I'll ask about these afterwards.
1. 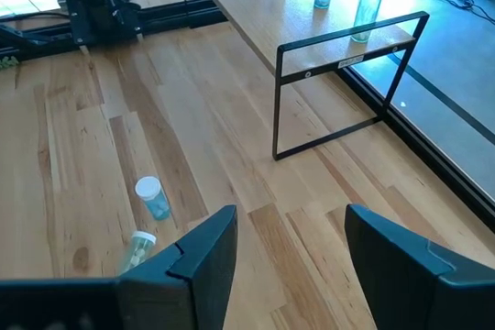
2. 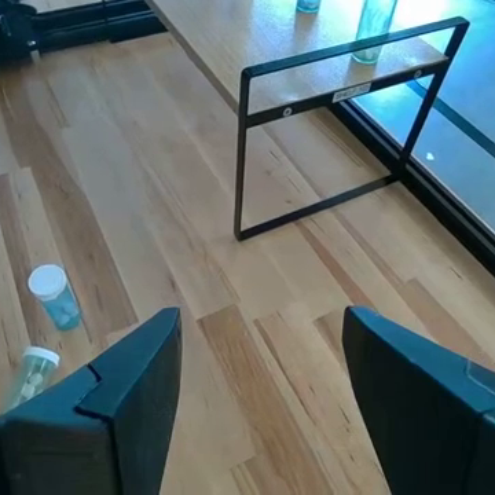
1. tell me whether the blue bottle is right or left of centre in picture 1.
Left.
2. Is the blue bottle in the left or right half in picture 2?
Left.
